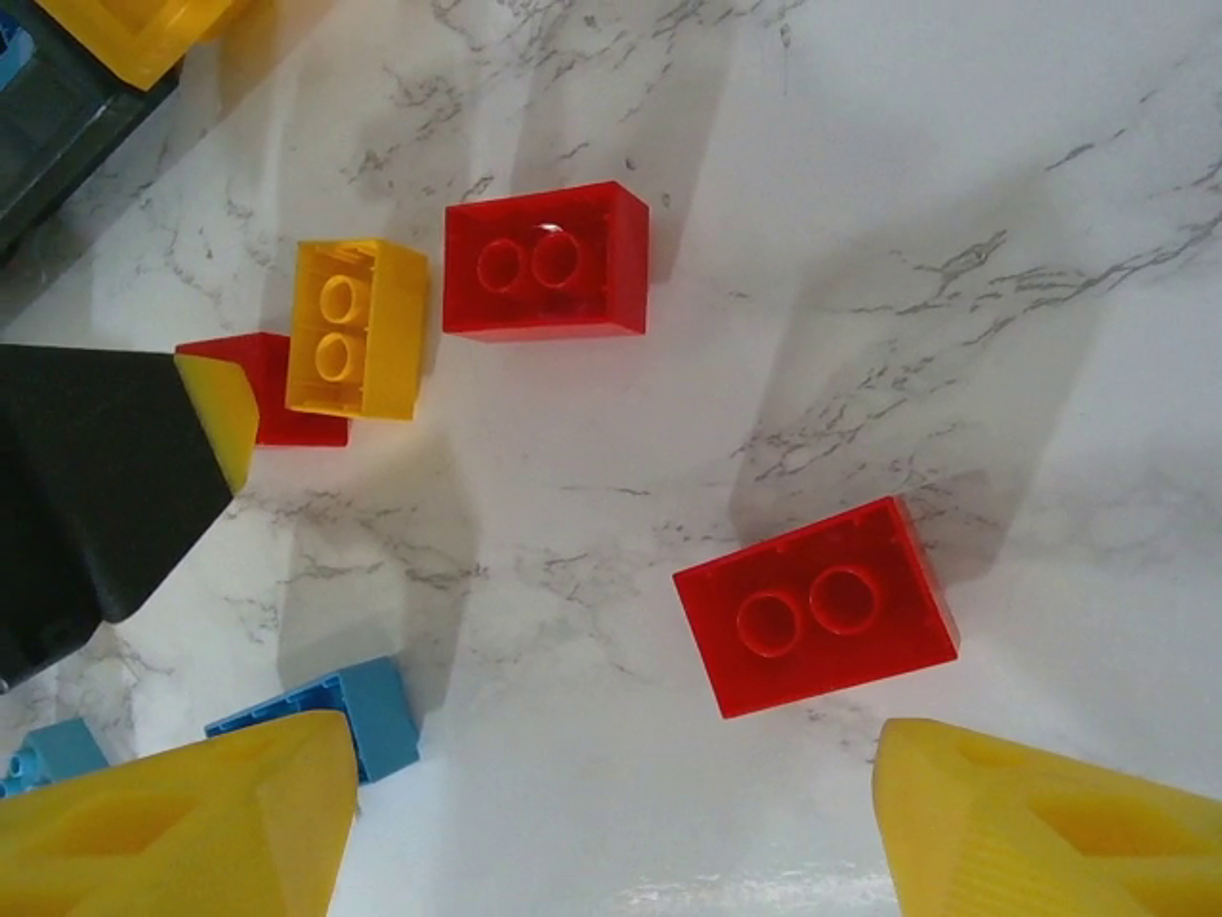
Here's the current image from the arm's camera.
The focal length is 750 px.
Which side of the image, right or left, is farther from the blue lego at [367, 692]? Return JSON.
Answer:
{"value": "right"}
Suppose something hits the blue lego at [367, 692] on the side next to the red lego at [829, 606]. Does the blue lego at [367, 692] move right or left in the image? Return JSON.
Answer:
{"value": "left"}
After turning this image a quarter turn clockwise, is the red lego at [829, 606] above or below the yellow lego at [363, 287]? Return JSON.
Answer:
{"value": "below"}
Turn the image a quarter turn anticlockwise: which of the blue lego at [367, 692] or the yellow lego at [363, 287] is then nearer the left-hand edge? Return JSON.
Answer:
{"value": "the yellow lego"}
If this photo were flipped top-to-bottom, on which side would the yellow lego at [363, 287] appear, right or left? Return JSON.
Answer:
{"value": "left"}
